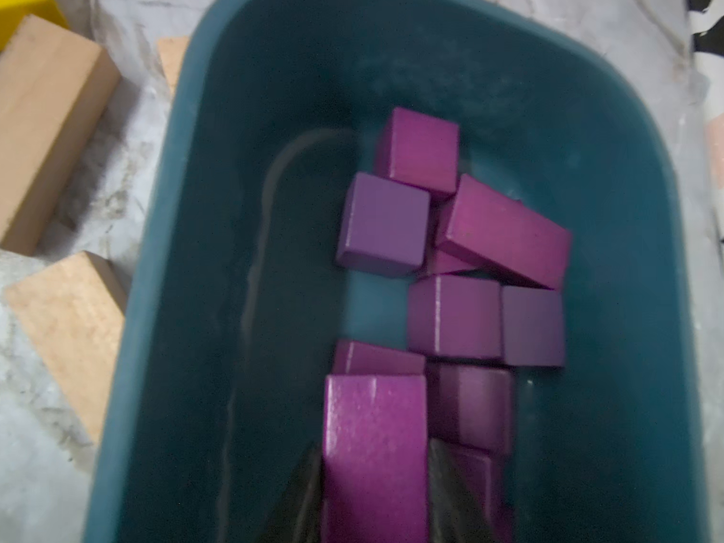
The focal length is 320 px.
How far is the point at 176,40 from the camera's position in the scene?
0.12 meters

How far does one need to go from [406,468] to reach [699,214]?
27.2cm

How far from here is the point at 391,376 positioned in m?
0.09

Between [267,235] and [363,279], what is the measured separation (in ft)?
0.15

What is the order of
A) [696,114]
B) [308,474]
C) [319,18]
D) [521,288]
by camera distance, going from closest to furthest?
1. [308,474]
2. [319,18]
3. [521,288]
4. [696,114]

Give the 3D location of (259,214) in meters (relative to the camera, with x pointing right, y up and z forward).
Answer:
(-0.042, 0.022, 0.134)

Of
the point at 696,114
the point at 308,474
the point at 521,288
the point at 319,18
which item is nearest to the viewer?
the point at 308,474

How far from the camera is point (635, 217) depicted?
0.398 feet

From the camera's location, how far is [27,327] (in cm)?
10.4

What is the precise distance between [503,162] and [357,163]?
0.238ft

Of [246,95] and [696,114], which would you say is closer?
[246,95]

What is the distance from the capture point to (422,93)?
0.13 meters

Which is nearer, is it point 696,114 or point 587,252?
point 587,252

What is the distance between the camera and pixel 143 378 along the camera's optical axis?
0.07 meters

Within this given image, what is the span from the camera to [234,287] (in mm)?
123

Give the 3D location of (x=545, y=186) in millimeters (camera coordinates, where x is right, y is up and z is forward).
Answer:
(88, 38, 151)

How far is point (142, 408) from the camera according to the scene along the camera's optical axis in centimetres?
6.8

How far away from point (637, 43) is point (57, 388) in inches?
14.73

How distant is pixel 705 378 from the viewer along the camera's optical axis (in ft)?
0.64

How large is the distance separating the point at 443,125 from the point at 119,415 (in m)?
0.13

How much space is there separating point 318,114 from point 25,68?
98 mm

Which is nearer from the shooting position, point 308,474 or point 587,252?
point 308,474

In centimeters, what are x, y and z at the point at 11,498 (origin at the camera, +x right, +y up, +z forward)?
(-11.3, -6.9, 10.8)
